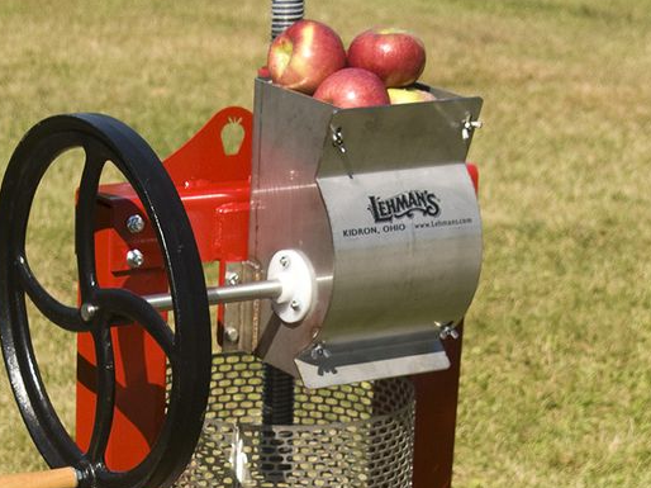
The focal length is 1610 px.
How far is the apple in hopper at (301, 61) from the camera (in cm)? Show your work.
Edge pixels: (267, 56), (346, 56)
Real size ≈ 13.2 cm
Size in the image = 346 - 267 = 79 px
Distance = focal length * real size / size in the image = 1610 * 13.2 / 79 = 269.0 cm
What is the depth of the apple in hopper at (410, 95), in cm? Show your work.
Edge pixels: (388, 96), (433, 96)
Real size ≈ 7.7 cm
Size in the image = 433 - 388 = 45 px
Distance = focal length * real size / size in the image = 1610 * 7.7 / 45 = 275.5 cm
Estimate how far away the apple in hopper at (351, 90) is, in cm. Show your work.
Edge pixels: (313, 94), (387, 90)
Real size ≈ 12.0 cm
Size in the image = sqrt((387 - 313)^2 + (94 - 90)^2) = 74 px
Distance = focal length * real size / size in the image = 1610 * 12.0 / 74 = 261.1 cm
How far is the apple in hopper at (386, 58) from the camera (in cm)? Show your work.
Edge pixels: (346, 58), (426, 58)
Real size ≈ 13.4 cm
Size in the image = 426 - 346 = 80 px
Distance = focal length * real size / size in the image = 1610 * 13.4 / 80 = 269.7 cm
